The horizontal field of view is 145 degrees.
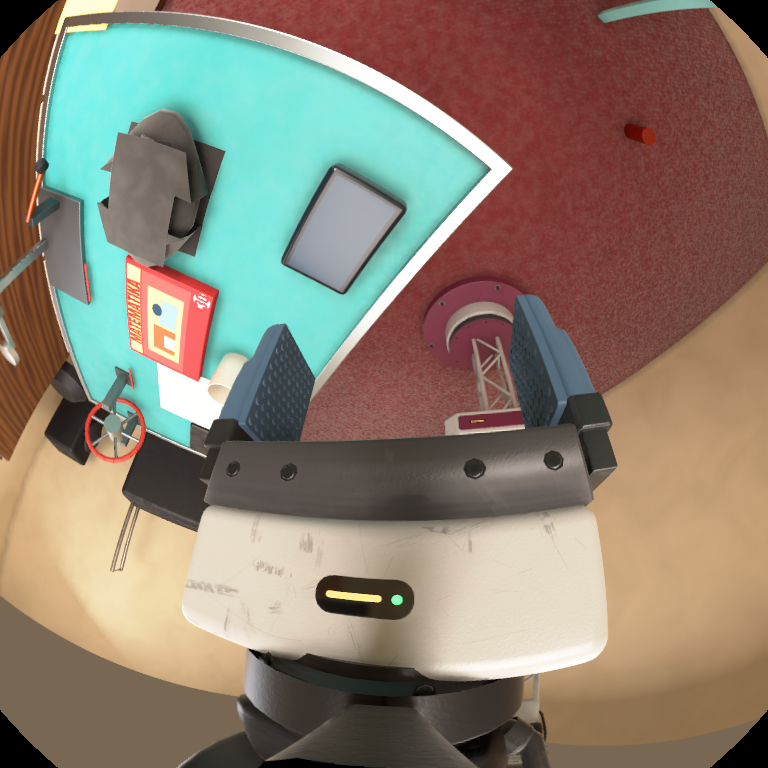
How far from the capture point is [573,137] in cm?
68.0

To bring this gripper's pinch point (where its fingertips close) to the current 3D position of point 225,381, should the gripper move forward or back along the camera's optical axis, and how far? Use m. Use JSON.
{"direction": "forward", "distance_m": 0.441}

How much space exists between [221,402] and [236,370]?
0.093m

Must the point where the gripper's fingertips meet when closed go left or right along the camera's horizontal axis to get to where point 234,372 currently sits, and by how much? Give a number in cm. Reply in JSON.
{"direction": "left", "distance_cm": 32.6}

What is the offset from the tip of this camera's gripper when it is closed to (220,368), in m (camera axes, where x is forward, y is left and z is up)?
(0.462, 0.362, 0.015)

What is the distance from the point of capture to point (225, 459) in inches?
2.95

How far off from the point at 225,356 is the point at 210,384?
0.083 m

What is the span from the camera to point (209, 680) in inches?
50.91

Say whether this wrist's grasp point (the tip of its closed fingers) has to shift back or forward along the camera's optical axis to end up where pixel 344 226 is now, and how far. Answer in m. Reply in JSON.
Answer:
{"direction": "forward", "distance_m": 0.244}

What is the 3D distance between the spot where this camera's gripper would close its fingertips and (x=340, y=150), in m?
0.350

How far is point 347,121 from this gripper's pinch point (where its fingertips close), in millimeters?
355

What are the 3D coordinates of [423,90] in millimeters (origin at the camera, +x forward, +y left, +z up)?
(652, -128, 953)

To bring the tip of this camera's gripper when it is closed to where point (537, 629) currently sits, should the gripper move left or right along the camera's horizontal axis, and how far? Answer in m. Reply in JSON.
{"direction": "right", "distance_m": 0.019}

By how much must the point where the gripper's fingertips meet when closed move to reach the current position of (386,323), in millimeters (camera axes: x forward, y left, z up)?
(1322, -4, 274)

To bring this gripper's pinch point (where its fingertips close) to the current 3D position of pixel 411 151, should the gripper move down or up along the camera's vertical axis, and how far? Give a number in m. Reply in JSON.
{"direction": "up", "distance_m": 0.284}

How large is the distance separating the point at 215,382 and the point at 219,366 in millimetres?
52

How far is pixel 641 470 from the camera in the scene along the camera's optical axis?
1.293 metres

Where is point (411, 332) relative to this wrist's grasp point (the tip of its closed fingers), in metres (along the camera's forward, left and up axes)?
(1.355, -0.128, 0.236)

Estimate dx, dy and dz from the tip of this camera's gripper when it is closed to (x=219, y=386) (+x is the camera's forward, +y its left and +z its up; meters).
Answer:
(0.503, 0.389, -0.024)

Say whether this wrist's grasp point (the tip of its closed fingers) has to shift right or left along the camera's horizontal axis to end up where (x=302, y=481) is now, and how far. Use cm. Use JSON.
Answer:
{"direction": "left", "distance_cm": 2.7}
